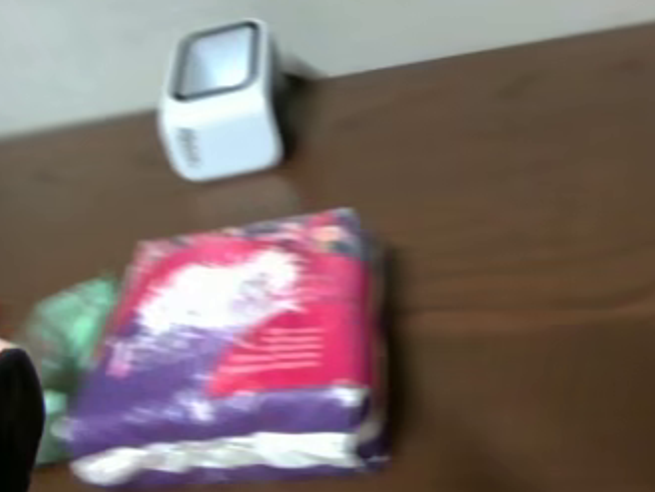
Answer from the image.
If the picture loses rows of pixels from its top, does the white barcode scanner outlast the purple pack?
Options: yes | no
no
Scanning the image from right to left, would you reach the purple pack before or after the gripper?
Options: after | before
after
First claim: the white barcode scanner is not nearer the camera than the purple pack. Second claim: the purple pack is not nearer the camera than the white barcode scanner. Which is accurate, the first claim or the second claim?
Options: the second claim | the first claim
the first claim
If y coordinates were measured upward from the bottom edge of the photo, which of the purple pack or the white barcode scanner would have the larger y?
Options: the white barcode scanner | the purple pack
the white barcode scanner
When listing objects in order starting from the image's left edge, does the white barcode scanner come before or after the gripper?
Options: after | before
before
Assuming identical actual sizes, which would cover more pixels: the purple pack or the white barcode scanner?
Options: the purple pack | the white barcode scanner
the purple pack
